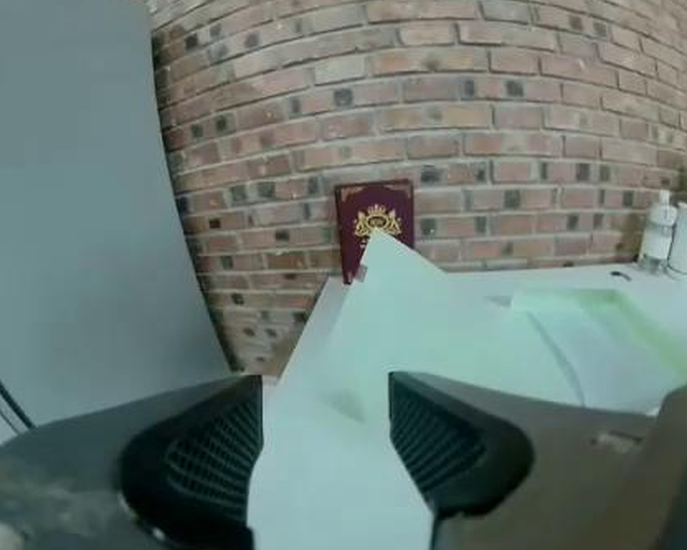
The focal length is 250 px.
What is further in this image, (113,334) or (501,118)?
(501,118)

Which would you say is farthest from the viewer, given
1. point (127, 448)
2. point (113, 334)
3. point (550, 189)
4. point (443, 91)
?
point (550, 189)

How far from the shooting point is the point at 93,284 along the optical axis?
12.51 inches

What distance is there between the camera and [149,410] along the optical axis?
0.174 ft

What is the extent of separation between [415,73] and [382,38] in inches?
3.84

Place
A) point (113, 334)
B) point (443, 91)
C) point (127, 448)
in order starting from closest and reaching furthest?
point (127, 448) < point (113, 334) < point (443, 91)

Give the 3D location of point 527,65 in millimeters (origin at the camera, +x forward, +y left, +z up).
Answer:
(345, -391, 415)

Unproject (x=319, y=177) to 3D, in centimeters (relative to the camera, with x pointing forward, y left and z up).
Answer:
(51.2, 5.0, 21.1)

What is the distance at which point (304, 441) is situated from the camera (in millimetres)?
261

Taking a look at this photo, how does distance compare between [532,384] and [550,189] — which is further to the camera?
[550,189]

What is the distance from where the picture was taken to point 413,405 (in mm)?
80

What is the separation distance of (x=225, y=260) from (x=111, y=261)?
0.990ft

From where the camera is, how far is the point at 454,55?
363mm

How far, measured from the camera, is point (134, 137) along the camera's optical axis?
1.197 ft

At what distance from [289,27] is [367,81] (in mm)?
210

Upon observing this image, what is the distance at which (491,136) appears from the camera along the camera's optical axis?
0.428 meters

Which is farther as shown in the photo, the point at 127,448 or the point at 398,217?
the point at 398,217

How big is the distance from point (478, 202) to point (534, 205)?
0.139 meters

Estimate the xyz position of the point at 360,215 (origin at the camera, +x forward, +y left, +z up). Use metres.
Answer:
(0.492, -0.036, 0.119)

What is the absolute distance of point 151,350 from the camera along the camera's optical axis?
0.449m

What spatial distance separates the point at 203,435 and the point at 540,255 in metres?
0.700

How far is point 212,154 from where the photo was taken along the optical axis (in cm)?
51.0

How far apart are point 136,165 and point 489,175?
2.435 ft
